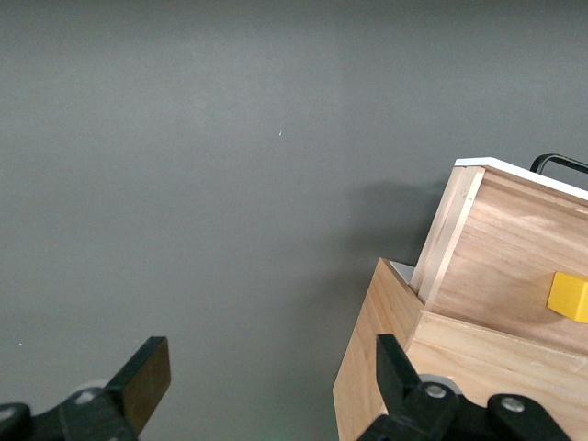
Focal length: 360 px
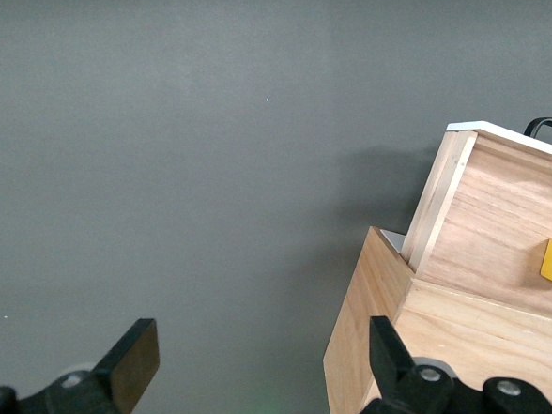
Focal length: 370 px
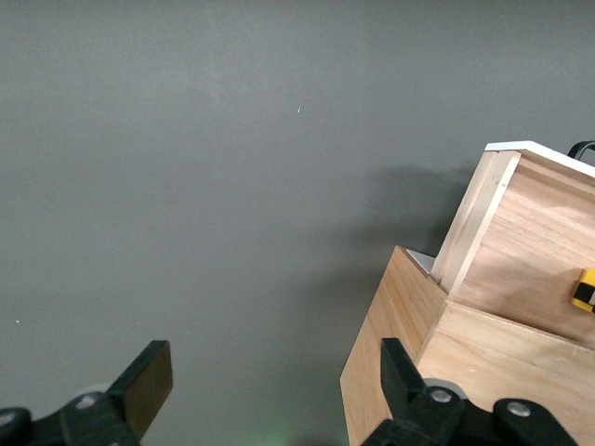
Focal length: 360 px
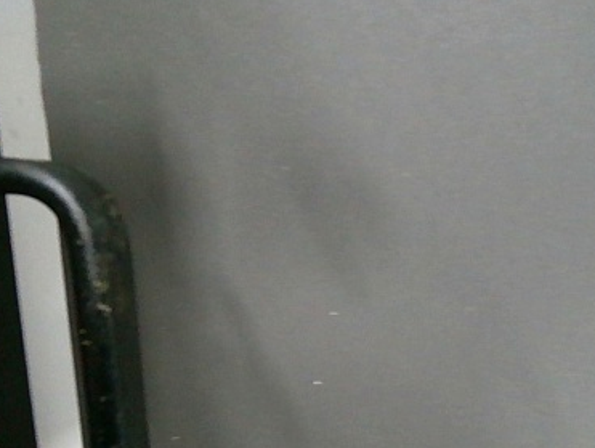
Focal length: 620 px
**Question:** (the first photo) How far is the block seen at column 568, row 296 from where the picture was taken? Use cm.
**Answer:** 43.2cm.

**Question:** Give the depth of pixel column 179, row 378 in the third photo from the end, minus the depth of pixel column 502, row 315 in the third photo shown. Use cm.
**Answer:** 20.6cm.

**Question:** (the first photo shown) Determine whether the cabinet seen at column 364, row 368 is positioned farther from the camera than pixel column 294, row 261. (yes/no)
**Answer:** No.

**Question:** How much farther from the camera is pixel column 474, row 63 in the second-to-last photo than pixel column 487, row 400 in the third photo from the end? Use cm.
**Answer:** 40.4cm.

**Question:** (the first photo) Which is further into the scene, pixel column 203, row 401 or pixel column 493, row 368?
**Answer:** Pixel column 203, row 401.

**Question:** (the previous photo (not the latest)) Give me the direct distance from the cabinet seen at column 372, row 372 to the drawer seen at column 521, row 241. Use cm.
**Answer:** 25.6cm.

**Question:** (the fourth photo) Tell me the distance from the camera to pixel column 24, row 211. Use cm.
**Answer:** 16.0cm.

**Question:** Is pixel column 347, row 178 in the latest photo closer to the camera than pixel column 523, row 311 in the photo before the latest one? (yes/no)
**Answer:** Yes.

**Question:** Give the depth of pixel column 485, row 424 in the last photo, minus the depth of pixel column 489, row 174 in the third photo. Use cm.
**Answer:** -14.0cm.

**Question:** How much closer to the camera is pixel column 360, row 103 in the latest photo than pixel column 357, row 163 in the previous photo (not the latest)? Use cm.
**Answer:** 27.3cm.

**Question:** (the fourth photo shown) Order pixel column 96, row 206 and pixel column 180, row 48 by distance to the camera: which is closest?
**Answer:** Pixel column 96, row 206.

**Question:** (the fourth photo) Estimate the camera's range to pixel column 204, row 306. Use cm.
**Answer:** 28.2cm.

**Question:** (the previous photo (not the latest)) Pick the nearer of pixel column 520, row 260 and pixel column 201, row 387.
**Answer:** Pixel column 520, row 260.

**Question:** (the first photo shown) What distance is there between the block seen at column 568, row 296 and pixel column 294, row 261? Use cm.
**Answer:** 37.0cm.

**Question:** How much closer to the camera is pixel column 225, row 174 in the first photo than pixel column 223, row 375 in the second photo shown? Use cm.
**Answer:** 10.0cm.

